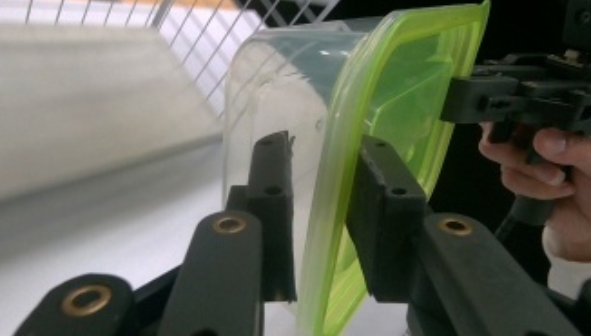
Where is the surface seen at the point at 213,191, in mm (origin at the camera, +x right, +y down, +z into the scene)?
(-79, 23, 376)

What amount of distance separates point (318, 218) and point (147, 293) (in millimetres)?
48

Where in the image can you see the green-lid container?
[381, 131]

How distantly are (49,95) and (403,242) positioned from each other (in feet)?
1.055

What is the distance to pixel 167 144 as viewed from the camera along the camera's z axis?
1.172 ft

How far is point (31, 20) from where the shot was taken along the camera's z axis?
1.117 ft

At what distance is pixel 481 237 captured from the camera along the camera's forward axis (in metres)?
0.074

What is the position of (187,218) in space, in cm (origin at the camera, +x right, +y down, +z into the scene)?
(-9.3, 4.4, 34.0)

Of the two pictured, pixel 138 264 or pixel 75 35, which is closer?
pixel 138 264

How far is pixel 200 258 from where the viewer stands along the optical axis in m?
0.066

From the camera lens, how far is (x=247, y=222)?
7.6 centimetres

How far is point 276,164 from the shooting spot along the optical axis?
0.325 feet

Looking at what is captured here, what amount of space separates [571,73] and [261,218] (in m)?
0.237

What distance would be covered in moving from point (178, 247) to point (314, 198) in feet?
0.801

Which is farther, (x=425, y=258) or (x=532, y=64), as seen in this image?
(x=532, y=64)

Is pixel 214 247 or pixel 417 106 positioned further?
pixel 417 106

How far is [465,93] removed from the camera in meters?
0.212

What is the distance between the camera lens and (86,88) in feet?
1.101
